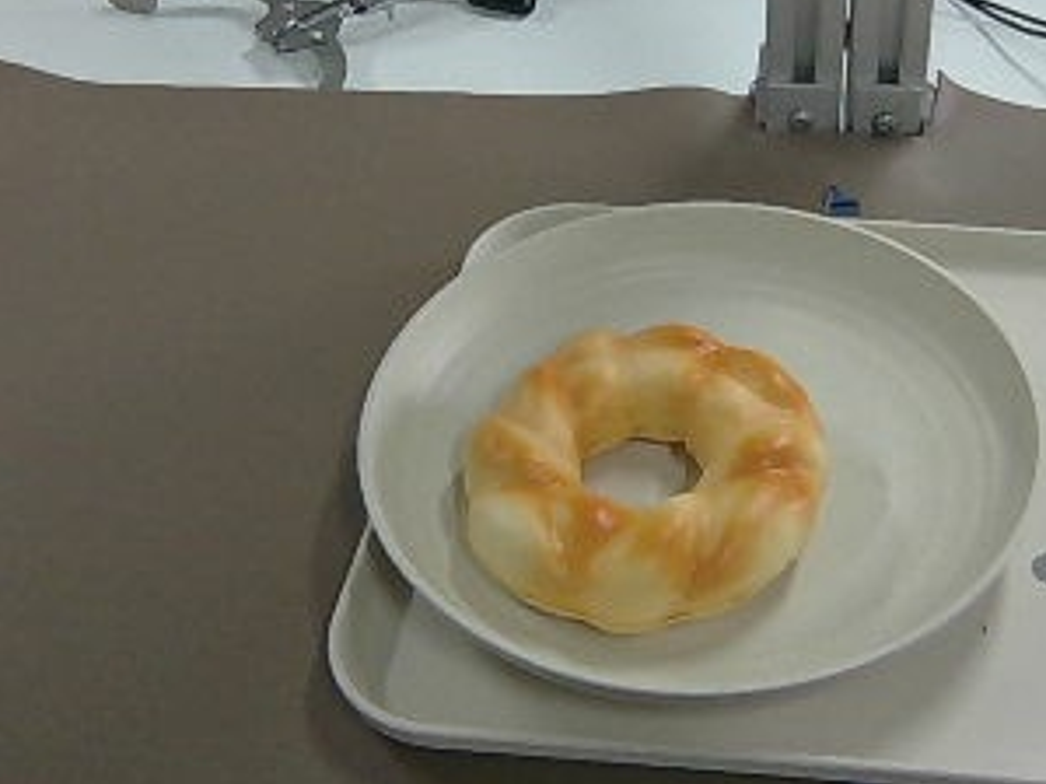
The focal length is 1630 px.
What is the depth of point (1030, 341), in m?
0.54
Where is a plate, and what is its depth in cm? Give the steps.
Location: (914, 379)
Opposite edges: (358, 449), (1037, 449)
Span in pixels = 1037 - 358 = 679 px
Physical span ≈ 19.5 cm
Distance from the camera = focal length * physical span / span in pixels = 1630 * 19.5 / 679 = 46.8 cm
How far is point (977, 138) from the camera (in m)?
0.64
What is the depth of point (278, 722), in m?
0.42
